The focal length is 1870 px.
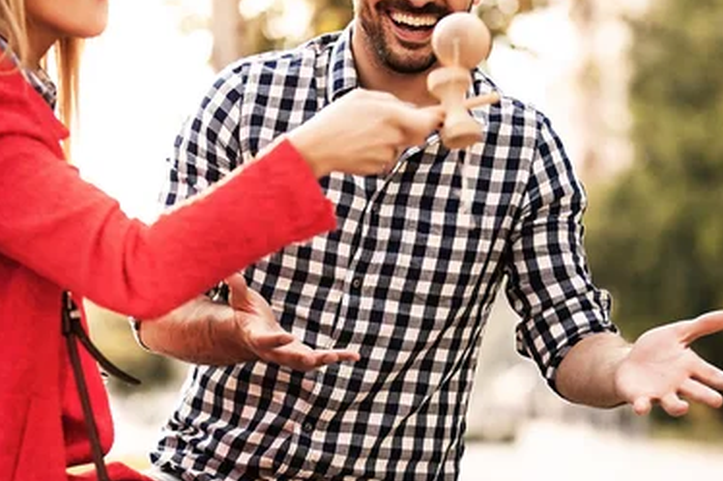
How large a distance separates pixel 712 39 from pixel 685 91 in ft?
4.78

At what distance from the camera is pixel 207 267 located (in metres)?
2.87

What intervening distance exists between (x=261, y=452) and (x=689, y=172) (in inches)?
1402

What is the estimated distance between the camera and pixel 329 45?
478cm

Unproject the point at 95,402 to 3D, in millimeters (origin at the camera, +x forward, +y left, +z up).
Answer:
(3156, 448, -274)

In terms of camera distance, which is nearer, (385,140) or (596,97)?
(385,140)

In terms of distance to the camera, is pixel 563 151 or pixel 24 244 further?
pixel 563 151

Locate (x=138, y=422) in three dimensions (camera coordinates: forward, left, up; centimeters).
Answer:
(4391, 524, -426)

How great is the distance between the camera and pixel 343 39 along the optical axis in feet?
15.4

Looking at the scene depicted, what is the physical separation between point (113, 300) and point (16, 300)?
0.76 feet

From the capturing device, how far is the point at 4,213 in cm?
285

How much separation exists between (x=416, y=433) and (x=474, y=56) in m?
1.42

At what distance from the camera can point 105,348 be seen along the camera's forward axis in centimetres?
4916

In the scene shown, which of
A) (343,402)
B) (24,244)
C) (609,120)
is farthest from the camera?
(609,120)

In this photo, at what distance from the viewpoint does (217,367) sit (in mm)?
4503

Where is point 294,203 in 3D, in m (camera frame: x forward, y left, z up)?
(2.89, 0.10, 0.06)

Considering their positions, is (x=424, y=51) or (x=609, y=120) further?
(x=609, y=120)

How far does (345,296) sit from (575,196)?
25.5 inches

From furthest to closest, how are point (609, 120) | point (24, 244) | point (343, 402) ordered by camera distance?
point (609, 120) → point (343, 402) → point (24, 244)

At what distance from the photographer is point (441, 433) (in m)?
4.56

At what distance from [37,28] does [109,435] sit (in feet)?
2.33

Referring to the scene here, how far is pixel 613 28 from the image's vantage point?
170 ft

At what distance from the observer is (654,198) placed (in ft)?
129
